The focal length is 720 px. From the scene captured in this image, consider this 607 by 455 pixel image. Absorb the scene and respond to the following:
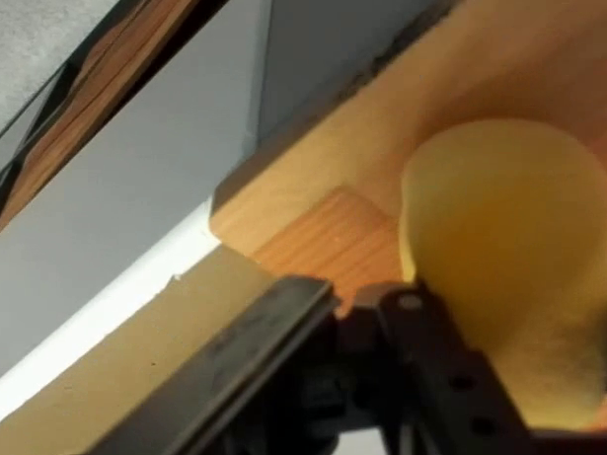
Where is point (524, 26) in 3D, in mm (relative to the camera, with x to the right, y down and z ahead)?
(47, -43, 148)

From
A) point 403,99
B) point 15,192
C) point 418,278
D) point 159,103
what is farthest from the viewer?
point 15,192

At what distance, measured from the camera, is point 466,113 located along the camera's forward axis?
164 millimetres

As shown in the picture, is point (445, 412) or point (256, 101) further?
point (256, 101)

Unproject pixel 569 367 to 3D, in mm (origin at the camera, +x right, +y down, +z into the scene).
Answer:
(50, 26, 132)

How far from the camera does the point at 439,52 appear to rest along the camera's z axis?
0.154 meters

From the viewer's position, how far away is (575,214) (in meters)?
0.135

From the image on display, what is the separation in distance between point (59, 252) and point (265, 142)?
0.149 m

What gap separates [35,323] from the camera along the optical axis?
0.889ft

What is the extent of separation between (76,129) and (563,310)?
0.435 meters

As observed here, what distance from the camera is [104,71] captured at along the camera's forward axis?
0.525m

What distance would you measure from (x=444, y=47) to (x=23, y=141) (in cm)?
62.0

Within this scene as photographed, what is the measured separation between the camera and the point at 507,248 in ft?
0.435

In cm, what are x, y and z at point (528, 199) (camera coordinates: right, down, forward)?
(4.3, -0.5, 13.6)

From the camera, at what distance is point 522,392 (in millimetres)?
134

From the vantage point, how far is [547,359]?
13.2cm

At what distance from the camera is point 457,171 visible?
0.477 ft

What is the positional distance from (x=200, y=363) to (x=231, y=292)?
24.3cm

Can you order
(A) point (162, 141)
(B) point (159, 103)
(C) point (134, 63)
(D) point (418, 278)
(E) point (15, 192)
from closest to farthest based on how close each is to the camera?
1. (D) point (418, 278)
2. (A) point (162, 141)
3. (B) point (159, 103)
4. (C) point (134, 63)
5. (E) point (15, 192)

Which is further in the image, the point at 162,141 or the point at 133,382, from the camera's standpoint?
the point at 133,382

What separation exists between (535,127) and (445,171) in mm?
24

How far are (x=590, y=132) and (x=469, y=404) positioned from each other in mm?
98

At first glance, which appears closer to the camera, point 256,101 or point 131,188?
point 256,101
